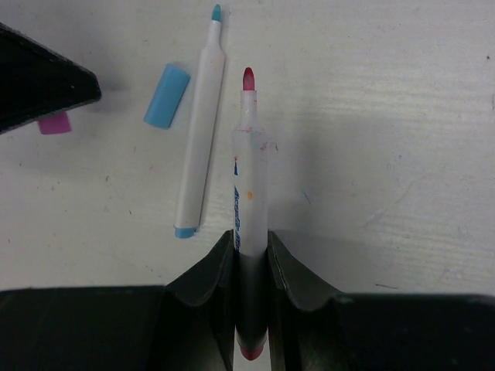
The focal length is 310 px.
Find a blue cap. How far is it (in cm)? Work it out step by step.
Position in the image: (174, 80)
Edges: (155, 126), (179, 68)
Size in the image = √((179 - 155)² + (126 - 68)²) = 63 px
Physical size ≈ 3.1 cm
Distance = focal length × physical size / size in the image = 310 × 3.1 / 63 = 15.3 cm
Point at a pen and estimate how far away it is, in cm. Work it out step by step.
Position in the image: (250, 139)
Edges: (234, 214), (267, 214)
Size in the image = 267 - 234 = 33 px
Physical size ≈ 1.2 cm
Distance = focal length × physical size / size in the image = 310 × 1.2 / 33 = 11.3 cm
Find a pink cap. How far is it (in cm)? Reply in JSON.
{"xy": [57, 124], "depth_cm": 13.9}
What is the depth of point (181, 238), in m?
0.16
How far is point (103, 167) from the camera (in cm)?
17.4
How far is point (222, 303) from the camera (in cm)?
7.0
